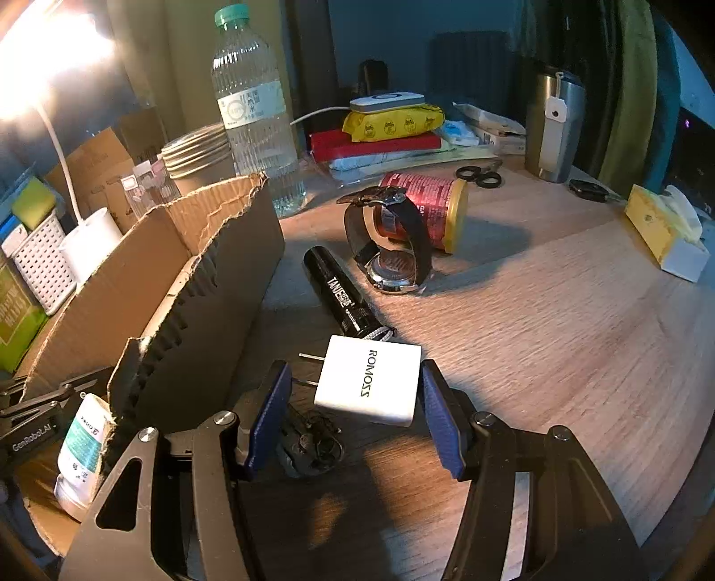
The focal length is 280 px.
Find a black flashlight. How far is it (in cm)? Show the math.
Position in the image: (340, 295)
Edges: (328, 312), (356, 288)
Apparent size = √((356 − 328)² + (312 − 288)²) = 37 px
Real size ≈ 2.3 cm
Distance = focal length × real size / apparent size = 280 × 2.3 / 37 = 17.4 cm
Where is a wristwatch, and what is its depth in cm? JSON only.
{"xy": [388, 250], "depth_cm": 19.9}
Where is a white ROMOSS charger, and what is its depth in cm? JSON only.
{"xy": [368, 387], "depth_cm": 10.7}
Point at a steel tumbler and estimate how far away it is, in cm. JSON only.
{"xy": [553, 125], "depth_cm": 22.0}
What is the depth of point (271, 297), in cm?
19.3
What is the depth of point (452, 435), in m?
0.070
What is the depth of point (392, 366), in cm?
11.1
